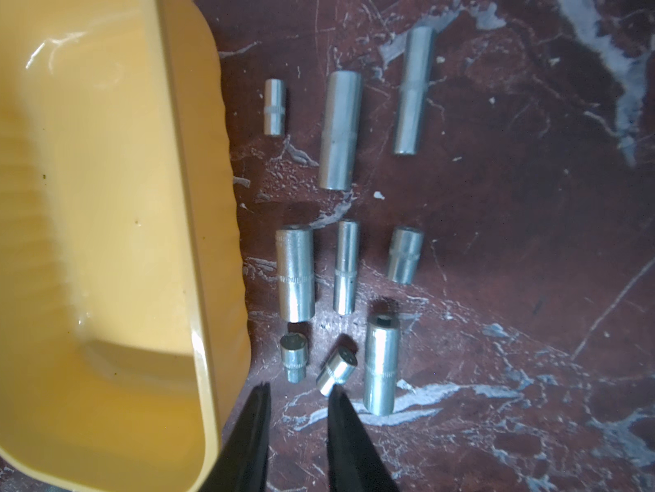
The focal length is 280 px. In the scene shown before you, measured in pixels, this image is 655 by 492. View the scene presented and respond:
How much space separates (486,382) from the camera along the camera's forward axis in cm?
15.9

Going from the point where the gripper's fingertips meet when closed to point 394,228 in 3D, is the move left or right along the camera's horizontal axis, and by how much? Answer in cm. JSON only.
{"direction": "right", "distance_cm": 4.3}

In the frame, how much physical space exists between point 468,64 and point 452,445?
0.611 feet

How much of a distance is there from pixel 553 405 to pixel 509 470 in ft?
0.14

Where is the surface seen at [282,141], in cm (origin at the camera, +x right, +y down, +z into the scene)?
(-2.5, -5.2, 14.6)

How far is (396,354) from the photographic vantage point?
14.8 centimetres

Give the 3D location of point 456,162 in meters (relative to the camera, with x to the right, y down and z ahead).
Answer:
(0.060, -0.037, 0.138)

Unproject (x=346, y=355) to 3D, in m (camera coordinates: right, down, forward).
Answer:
(0.010, 0.058, 0.161)

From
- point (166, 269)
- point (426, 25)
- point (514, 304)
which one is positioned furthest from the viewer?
point (166, 269)

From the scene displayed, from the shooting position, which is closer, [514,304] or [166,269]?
[514,304]

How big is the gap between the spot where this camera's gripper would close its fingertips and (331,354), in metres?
0.08

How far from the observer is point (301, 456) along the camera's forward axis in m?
0.19

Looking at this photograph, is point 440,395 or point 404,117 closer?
point 404,117

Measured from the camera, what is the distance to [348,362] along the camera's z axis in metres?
0.16

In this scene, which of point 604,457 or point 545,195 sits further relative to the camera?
point 604,457

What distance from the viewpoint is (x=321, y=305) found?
0.16m

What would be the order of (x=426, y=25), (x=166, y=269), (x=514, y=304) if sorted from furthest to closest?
(x=166, y=269) → (x=514, y=304) → (x=426, y=25)

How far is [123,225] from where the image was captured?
166mm

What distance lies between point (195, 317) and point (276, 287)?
2.74 inches

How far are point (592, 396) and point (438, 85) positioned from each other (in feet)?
0.52

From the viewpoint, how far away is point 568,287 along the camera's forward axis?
143mm

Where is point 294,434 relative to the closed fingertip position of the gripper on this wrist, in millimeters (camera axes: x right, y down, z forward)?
(-13, 68, 90)

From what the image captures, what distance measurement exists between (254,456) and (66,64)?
0.22 metres

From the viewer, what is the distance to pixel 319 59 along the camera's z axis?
0.14 meters

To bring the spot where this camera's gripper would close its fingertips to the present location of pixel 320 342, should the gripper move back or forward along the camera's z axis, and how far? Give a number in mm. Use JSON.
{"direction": "forward", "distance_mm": 74}

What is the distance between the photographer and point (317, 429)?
0.18m

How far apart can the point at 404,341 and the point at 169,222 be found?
15.4 centimetres
